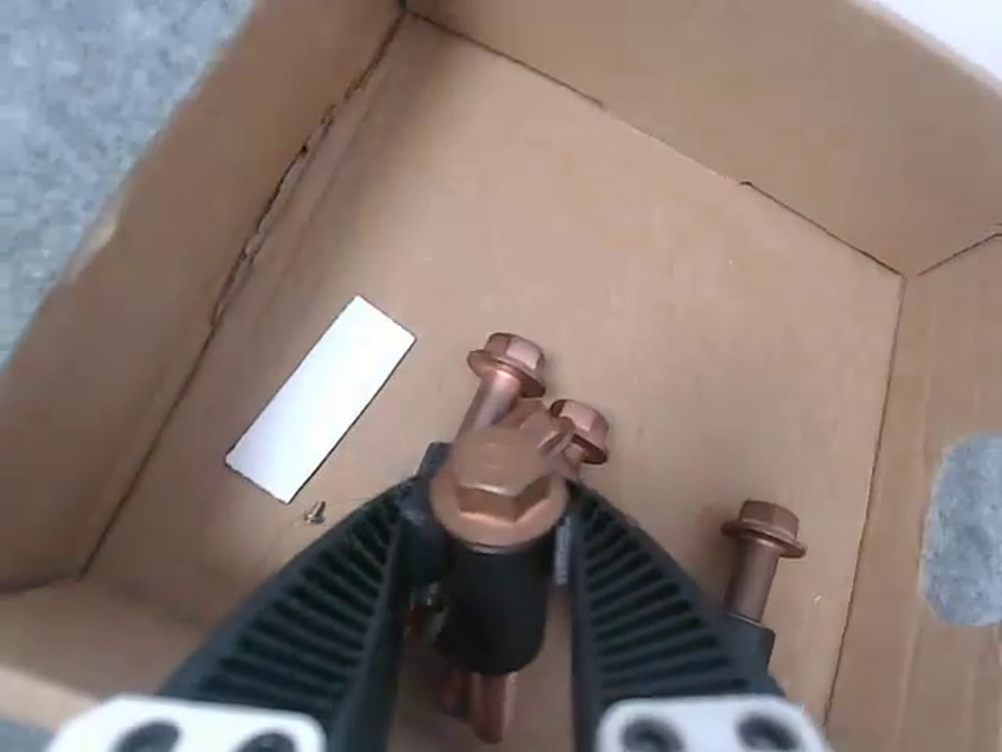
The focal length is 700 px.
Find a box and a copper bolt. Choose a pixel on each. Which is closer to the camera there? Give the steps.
Box: pixel (731, 202), depth ~ 22.2 cm
Copper bolt: pixel (763, 531), depth ~ 17.7 cm
Compare the depths: 17.7 < 22.2
Answer: copper bolt
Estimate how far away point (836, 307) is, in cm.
22.5
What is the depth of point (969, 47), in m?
0.22
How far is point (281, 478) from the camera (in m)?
0.16
